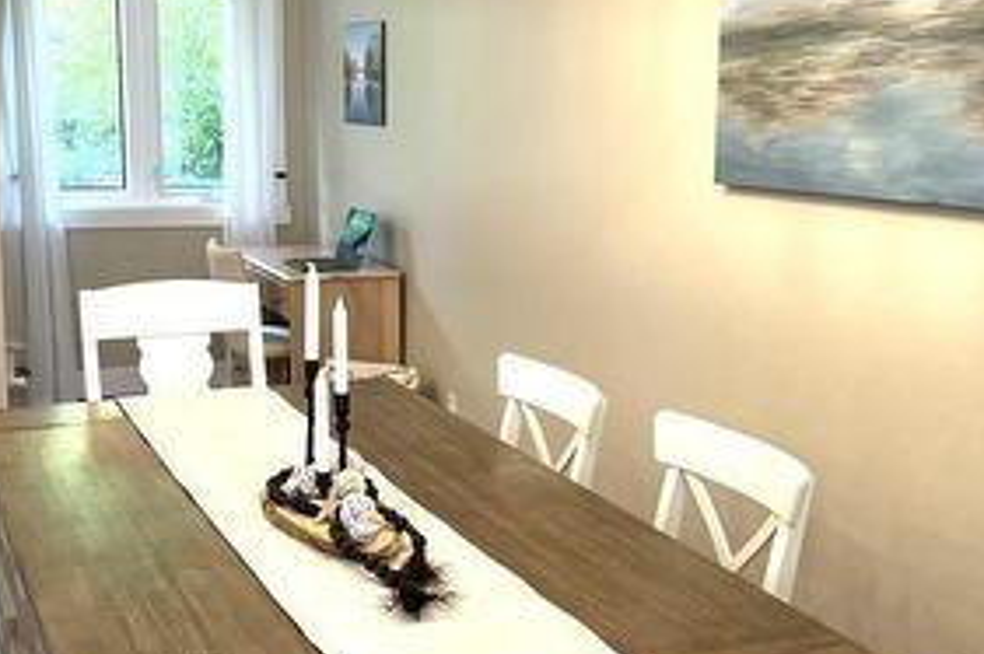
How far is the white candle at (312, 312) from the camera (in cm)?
202.0
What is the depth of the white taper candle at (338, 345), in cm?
193.3
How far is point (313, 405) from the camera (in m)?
2.05
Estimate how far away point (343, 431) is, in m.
1.95
